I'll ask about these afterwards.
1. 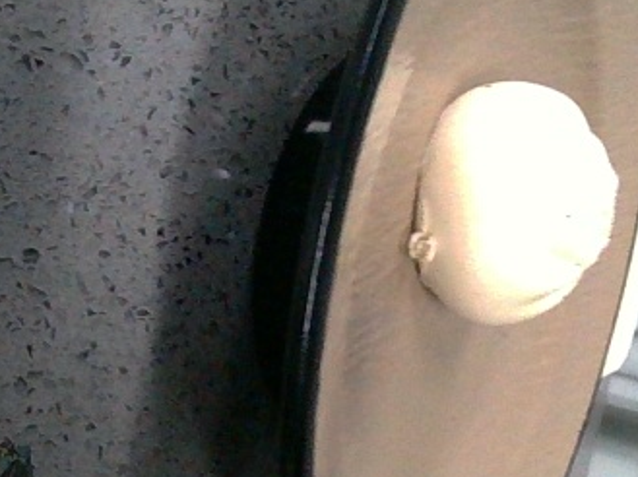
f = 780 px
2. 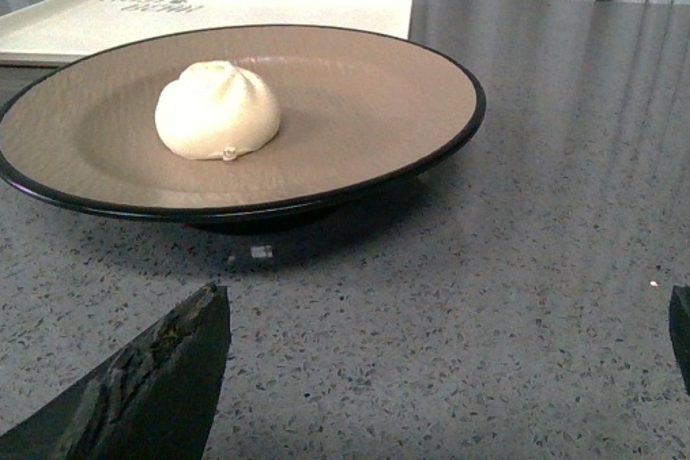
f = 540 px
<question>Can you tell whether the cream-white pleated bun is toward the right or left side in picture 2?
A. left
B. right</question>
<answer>A</answer>
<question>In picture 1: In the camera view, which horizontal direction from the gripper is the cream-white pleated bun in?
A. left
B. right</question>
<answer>B</answer>
